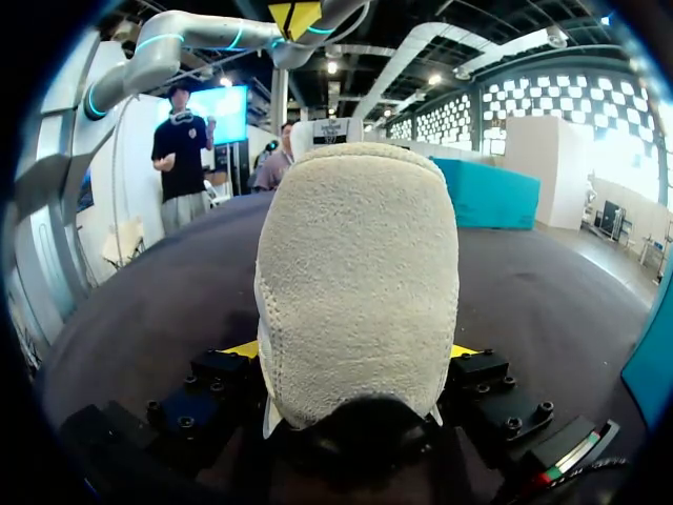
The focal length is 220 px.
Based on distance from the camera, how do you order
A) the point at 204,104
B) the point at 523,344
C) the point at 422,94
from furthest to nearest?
the point at 422,94 > the point at 204,104 > the point at 523,344

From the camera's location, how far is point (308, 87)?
5.112m

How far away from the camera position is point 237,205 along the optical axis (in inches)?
25.77

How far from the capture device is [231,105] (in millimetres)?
1586

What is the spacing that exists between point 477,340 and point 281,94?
5.644m

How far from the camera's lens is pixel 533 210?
427mm

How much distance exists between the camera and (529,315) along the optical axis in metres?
0.165

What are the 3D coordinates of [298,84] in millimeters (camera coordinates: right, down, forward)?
(-1564, -5115, 4901)

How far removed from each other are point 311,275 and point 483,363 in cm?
7.3

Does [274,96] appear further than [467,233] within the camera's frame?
Yes

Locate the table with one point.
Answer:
(547, 285)

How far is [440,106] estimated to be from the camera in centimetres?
540.0

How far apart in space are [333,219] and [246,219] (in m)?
0.487

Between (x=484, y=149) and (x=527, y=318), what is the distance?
6437 millimetres

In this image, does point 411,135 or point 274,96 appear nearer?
point 274,96

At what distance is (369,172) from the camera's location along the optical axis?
0.064 metres

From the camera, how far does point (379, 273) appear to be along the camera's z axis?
0.060 meters

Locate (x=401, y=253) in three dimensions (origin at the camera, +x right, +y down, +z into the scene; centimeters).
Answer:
(1.4, -0.2, 6.1)
